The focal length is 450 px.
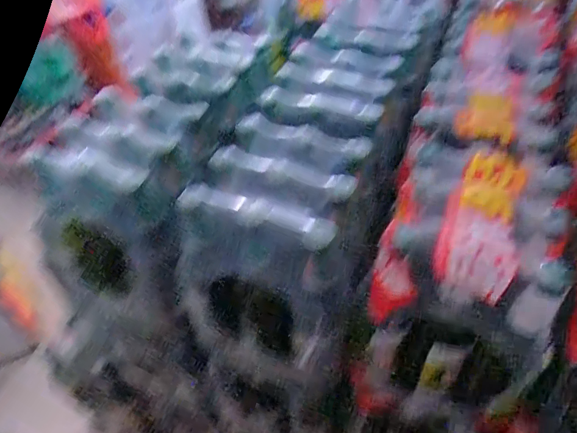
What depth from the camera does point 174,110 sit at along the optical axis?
581mm

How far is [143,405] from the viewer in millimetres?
908

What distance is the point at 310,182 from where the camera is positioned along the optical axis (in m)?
0.48

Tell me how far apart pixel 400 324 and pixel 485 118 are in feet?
0.83

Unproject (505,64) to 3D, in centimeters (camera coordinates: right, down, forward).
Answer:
(31.6, -22.1, 66.1)

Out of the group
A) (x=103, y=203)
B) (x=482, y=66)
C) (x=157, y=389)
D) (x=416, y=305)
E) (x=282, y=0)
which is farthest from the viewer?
(x=282, y=0)

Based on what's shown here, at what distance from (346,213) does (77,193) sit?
0.30 m

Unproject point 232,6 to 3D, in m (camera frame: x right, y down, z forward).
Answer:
(-0.285, -1.060, 2.293)

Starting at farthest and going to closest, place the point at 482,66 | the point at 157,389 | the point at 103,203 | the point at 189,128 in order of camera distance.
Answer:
the point at 157,389, the point at 482,66, the point at 189,128, the point at 103,203

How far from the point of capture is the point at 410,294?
44.1 centimetres

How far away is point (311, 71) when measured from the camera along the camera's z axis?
0.67 metres

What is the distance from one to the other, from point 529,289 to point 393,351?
16.8 centimetres

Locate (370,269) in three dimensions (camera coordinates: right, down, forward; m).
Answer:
(0.080, 0.052, 0.442)

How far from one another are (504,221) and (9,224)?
1.30 m

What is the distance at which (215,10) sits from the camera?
2.45 metres

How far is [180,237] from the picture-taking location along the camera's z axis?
0.50m

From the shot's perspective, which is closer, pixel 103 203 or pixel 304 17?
pixel 103 203

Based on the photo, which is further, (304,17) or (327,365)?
(304,17)

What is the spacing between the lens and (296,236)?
449 millimetres

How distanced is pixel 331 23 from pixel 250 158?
36.0 cm

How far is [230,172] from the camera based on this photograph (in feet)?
1.61

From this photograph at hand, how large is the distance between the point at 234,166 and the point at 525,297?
0.31m

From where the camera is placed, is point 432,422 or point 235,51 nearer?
point 432,422
